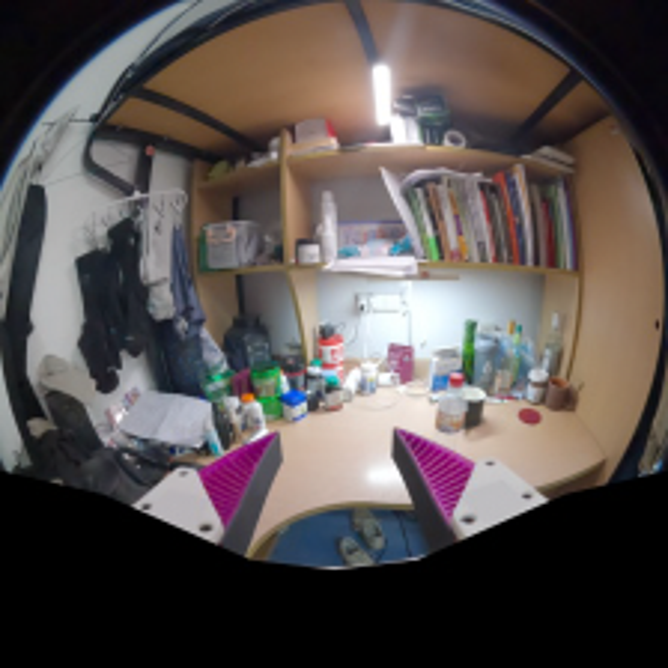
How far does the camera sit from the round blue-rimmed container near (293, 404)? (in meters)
0.777m
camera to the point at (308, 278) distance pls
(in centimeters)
96.0cm
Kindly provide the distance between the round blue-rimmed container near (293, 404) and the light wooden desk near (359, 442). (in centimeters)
23.6cm
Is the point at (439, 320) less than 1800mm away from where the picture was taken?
Yep
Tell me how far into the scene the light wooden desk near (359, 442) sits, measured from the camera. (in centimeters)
67.4cm
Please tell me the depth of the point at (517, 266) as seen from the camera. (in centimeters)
63.0cm
